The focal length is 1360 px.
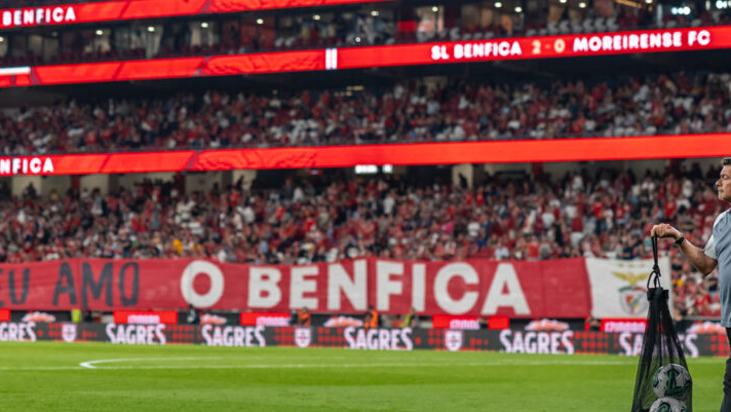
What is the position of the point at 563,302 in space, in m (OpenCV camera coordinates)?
(5.72, 2.80, 39.49)

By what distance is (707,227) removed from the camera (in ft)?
145

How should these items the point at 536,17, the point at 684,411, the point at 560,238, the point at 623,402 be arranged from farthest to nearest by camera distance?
the point at 536,17 > the point at 560,238 > the point at 623,402 > the point at 684,411

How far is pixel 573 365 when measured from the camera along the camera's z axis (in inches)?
1176

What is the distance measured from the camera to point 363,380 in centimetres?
2316

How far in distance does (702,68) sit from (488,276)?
18476 mm

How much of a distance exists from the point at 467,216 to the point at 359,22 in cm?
1312

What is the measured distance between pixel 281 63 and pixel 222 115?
4.88 m

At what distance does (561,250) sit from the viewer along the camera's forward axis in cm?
4728

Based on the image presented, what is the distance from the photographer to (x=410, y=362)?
1196 inches

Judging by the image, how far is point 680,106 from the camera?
5157 centimetres

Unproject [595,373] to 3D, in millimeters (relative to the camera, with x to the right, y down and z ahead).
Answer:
(4467, 3243, 26422)

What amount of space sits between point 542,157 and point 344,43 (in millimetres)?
10385

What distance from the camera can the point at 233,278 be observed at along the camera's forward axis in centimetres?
4397

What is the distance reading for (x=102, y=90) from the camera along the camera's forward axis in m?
64.3

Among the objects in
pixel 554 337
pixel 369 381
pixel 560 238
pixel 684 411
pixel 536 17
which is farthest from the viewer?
pixel 536 17

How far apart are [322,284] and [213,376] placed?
752 inches

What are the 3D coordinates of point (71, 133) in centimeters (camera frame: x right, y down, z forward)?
(-1336, -331, 6181)

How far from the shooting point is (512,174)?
55.6 m

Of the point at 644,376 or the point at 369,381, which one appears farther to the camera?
the point at 369,381

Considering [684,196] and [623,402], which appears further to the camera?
[684,196]

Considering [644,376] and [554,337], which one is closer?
[644,376]

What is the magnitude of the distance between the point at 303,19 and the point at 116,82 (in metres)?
9.15
